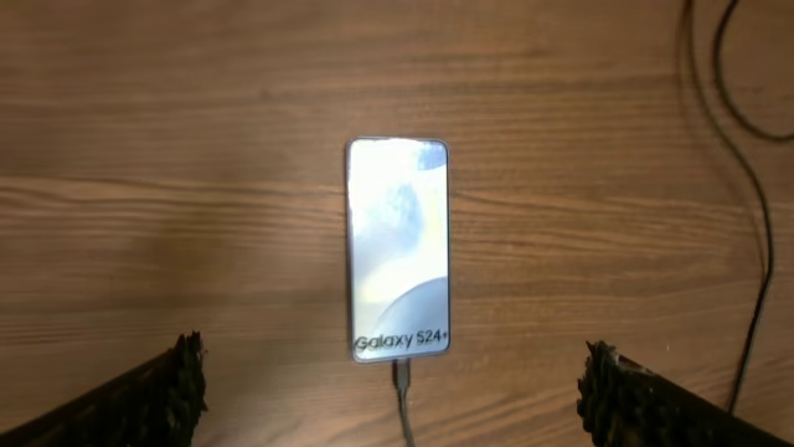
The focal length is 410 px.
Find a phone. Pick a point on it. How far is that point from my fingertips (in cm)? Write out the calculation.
Where the fingertips would meet: at (394, 366), depth ~ 9.5 cm
Phone: at (398, 203), depth ~ 29.1 cm
Ahead = object depth - fingertip depth = 29.1 - 9.5 = 19.6 cm
Right of the fingertips ~ 0.1 cm
Down from the fingertips ~ -4.9 cm
Total distance = sqrt(ahead**2 + right**2 + down**2) = sqrt(19.6**2 + 0.1**2 + (-4.9)**2) = 20.2 cm
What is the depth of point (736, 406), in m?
0.41
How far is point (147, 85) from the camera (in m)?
0.25
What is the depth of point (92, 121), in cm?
24.1
